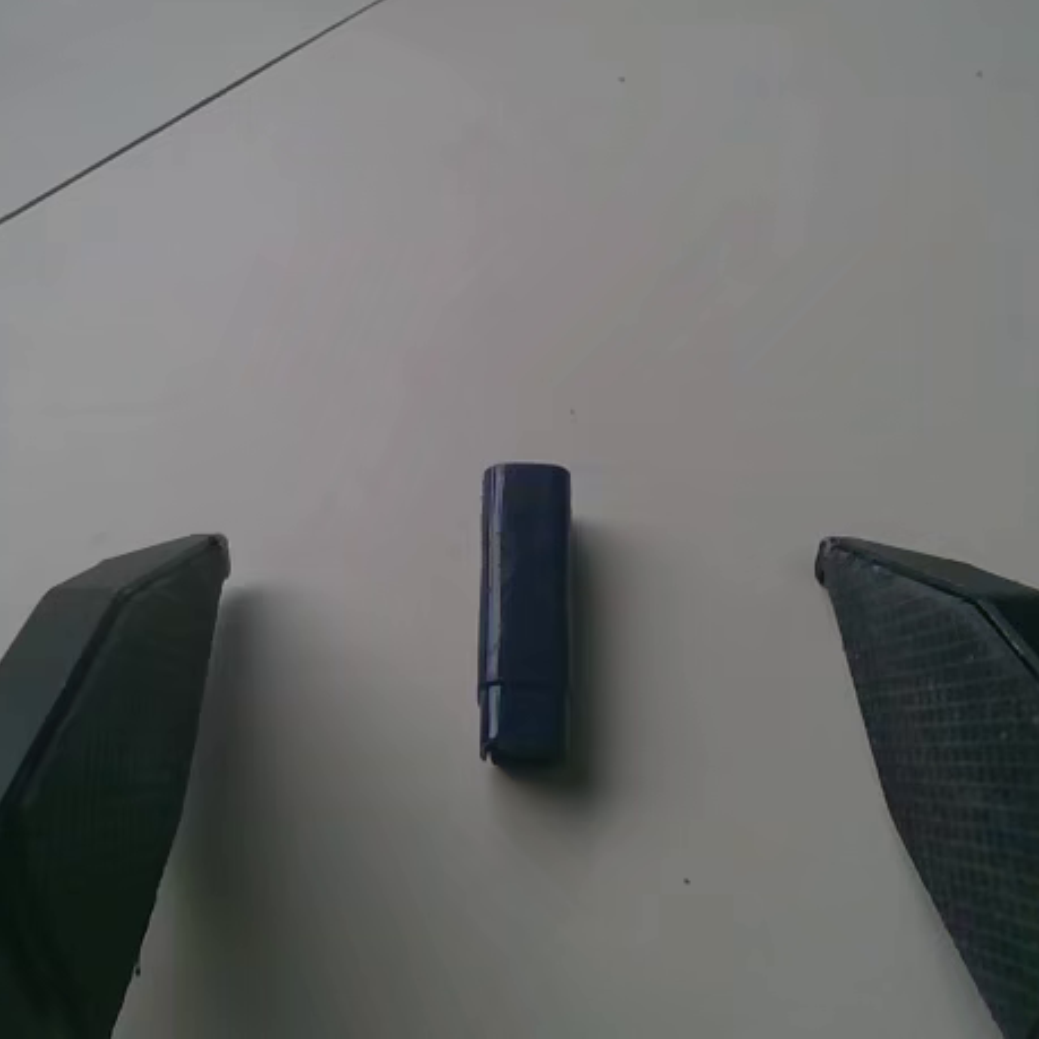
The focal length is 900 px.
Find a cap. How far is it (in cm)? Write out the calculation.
Location: (526, 610)
Opposite edges: (522, 768), (526, 465)
Size in pixels = sqrt((526 - 522)^2 + (768 - 465)^2) = 303 px
True size ≈ 3.4 cm
Distance = focal length * true size / size in pixels = 900 * 3.4 / 303 = 10.1 cm
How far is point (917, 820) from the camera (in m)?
0.081
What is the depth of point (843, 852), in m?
0.086
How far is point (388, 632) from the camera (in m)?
0.102
